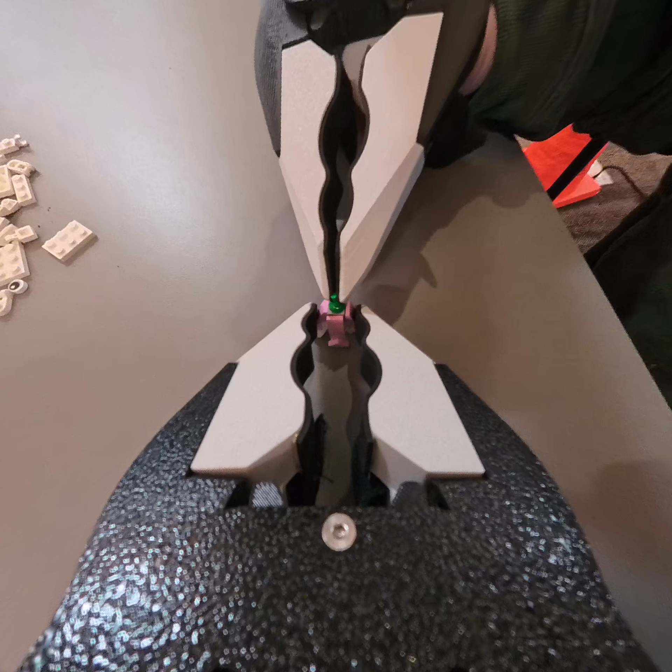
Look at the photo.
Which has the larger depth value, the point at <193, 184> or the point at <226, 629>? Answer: the point at <193, 184>
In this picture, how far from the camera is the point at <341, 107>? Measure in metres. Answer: 0.12 m
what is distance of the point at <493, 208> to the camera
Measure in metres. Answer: 0.19 m
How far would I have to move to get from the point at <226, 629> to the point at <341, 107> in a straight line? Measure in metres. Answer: 0.16 m
